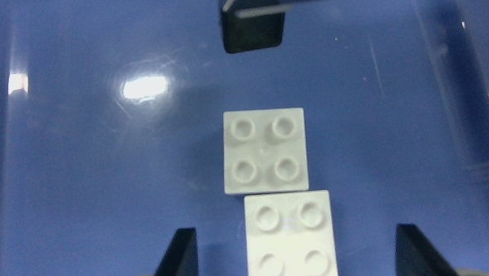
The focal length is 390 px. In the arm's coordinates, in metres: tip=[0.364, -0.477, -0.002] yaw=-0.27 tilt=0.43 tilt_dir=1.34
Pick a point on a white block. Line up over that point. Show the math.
White block: pixel (289, 226)
Where the gripper would land: (294, 240)
Gap right in the picture: about -0.003 m
Gap up in the picture: about 0.006 m
Picture right, in the arm's axes = (cos(yaw), sin(yaw)) = (cos(-0.27), sin(-0.27)) = (0.964, -0.267)
Picture up, in the arm's axes = (-sin(yaw), cos(yaw)) = (0.267, 0.964)
Move = gap right * picture right + gap up * picture up = -0.003 * (0.964, -0.267) + 0.006 * (0.267, 0.964) = (-0.001, 0.007) m
Goal = tip + move = (0.364, -0.477) + (-0.001, 0.007) = (0.363, -0.470) m
Length of the move = sqrt((-0.001)^2 + 0.007^2) = 0.007 m
Lined up before the move (within 0.02 m)? 0.007 < 0.02, so yes
